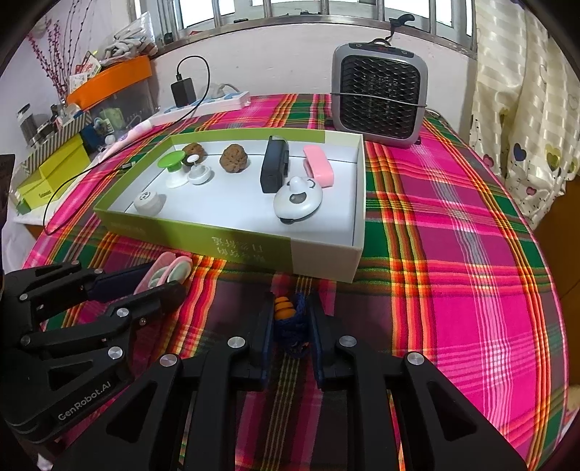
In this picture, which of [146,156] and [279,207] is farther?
[146,156]

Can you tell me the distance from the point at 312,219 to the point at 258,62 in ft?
1.723

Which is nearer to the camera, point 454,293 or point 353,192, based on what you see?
point 454,293

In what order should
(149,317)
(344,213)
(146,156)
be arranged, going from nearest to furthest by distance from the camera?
(149,317) → (344,213) → (146,156)

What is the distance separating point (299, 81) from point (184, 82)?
28.5cm

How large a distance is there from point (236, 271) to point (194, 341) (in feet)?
0.178

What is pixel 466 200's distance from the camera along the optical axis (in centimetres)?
17.9

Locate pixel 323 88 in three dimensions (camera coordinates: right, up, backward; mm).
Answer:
(90, 395, -468)

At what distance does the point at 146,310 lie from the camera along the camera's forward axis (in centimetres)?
9.9

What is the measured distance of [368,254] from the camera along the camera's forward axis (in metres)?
0.147

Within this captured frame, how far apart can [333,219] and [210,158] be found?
17.5 cm

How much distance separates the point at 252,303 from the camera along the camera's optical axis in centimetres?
13.0

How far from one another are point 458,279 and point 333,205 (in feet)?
0.380

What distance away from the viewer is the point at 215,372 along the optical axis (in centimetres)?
6.1

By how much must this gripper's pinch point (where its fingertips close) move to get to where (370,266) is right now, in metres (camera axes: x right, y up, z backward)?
(0.053, 0.021, -0.011)

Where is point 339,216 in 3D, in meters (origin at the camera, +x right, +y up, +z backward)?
(0.040, 0.021, -0.170)

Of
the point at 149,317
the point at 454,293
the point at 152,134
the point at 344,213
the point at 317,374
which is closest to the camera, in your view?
the point at 317,374

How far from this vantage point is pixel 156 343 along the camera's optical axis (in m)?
0.114

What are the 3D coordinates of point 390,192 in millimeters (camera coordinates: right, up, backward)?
(95, 47, -190)

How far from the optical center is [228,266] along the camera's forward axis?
0.147 metres

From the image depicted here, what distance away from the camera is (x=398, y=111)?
202 mm

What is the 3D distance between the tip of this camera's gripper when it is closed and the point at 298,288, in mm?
11

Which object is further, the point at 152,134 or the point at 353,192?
the point at 152,134

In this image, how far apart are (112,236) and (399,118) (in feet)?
1.126

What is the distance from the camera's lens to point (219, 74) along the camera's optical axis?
462 millimetres

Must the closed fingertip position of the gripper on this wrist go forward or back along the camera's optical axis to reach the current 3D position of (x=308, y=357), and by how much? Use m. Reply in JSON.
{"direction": "back", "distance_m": 0.021}

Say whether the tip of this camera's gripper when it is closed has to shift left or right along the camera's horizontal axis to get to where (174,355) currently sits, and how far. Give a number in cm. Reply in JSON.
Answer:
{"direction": "left", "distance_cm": 4.4}
